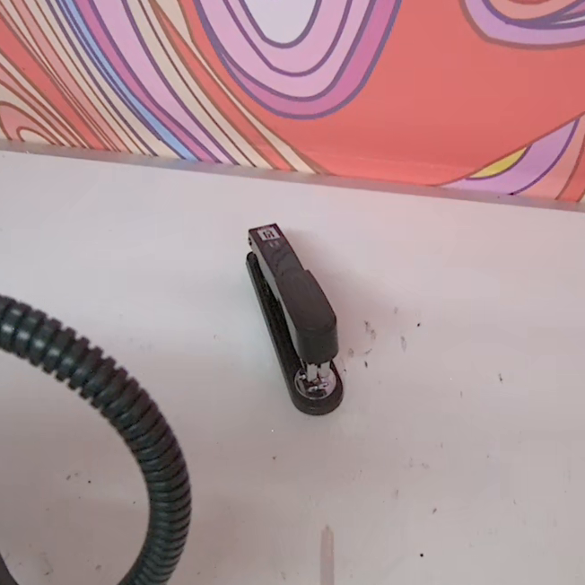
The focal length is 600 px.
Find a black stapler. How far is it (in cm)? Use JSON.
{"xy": [299, 315], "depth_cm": 38.2}
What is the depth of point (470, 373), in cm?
43.9
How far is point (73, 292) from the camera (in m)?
0.483
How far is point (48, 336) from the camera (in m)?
0.124
